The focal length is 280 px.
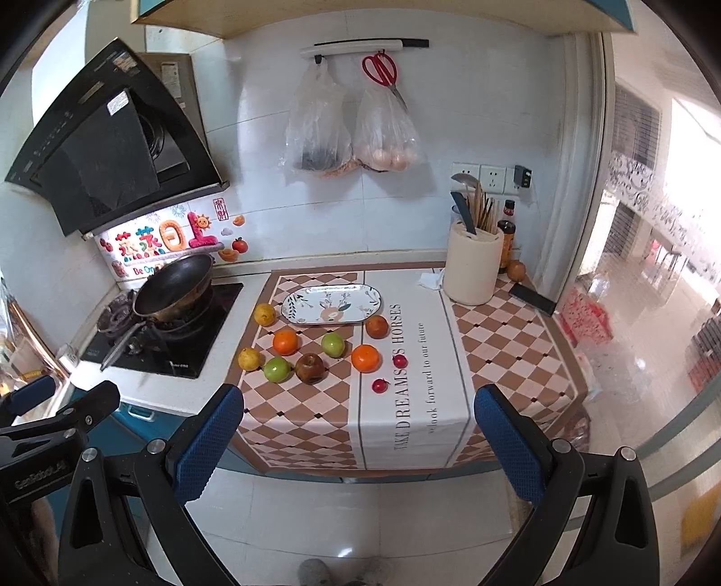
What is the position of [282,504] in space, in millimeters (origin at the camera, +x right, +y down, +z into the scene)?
(-346, 910, 1010)

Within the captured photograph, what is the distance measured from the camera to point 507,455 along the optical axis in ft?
0.26

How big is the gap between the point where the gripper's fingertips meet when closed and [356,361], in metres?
0.49

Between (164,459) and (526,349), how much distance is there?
742mm

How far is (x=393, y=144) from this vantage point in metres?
0.60

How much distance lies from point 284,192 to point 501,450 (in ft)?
2.84

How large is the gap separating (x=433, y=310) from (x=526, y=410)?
14.66 inches

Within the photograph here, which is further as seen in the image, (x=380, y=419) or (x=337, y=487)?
(x=337, y=487)

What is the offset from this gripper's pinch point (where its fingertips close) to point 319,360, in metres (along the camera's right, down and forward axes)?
(-0.086, 0.084, 0.476)

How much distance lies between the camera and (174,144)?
554 millimetres

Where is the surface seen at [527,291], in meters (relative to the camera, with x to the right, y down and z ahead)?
(0.537, -0.046, 0.764)

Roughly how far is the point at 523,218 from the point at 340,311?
27.46 inches

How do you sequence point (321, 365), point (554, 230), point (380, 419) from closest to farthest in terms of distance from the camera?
point (380, 419), point (321, 365), point (554, 230)

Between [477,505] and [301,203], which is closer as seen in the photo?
[301,203]

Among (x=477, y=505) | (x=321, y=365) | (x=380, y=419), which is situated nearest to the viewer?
(x=380, y=419)

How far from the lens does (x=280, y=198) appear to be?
2.647 feet

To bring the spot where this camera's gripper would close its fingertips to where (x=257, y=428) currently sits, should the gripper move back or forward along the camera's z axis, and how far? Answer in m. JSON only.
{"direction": "forward", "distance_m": 0.426}

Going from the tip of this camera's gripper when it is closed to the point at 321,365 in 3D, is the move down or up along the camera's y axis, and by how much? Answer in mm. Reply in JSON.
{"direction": "down", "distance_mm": 93}

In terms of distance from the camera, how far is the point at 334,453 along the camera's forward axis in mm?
618

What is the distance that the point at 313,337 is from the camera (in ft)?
2.36

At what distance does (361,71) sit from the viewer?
538 mm

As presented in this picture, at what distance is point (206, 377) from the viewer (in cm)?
63.7

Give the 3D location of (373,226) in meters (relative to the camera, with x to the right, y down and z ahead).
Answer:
(0.050, -0.256, 0.871)

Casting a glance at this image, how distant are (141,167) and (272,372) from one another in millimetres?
636

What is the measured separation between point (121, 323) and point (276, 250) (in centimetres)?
70.5

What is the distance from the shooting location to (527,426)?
0.253 feet

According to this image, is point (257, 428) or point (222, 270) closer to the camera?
point (257, 428)
